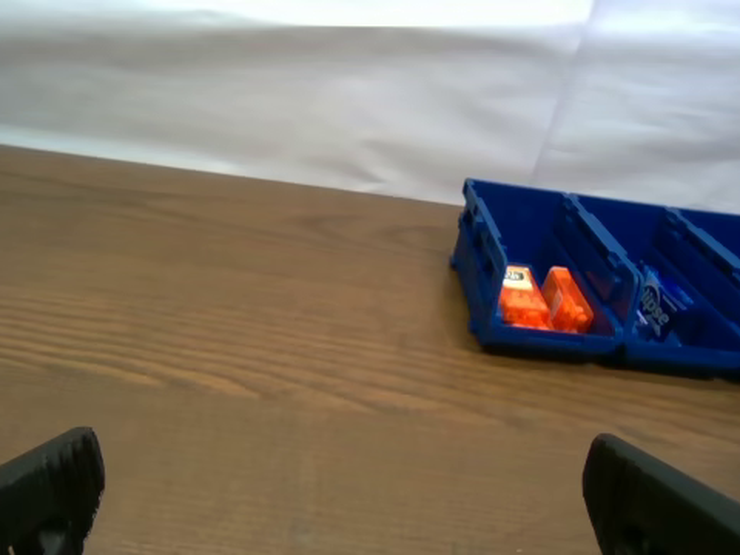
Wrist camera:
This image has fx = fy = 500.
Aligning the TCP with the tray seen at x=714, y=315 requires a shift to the right.
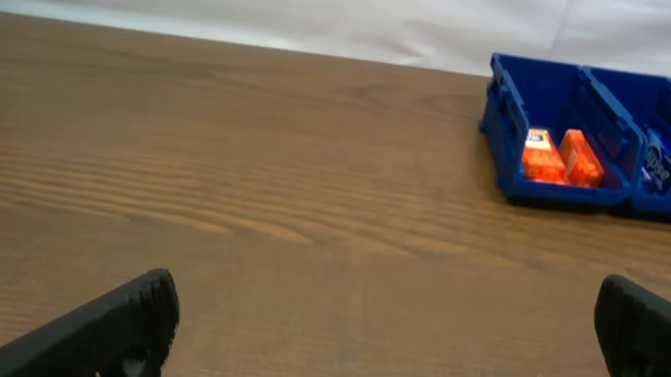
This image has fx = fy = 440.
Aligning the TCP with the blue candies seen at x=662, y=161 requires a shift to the right.
